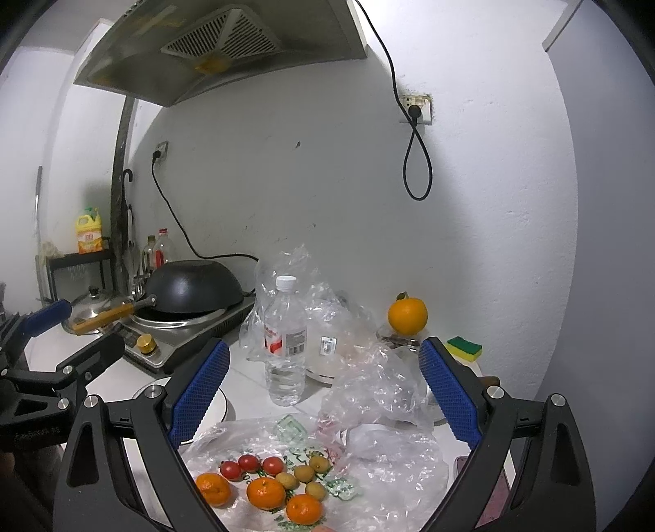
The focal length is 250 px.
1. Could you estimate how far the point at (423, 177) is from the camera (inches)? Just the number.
22.7
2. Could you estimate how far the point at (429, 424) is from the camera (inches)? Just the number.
9.7
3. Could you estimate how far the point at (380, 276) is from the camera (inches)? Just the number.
25.8
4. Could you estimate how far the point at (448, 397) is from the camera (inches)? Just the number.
3.2
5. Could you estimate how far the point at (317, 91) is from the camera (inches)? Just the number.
24.3
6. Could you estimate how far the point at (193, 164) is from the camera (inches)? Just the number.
31.3
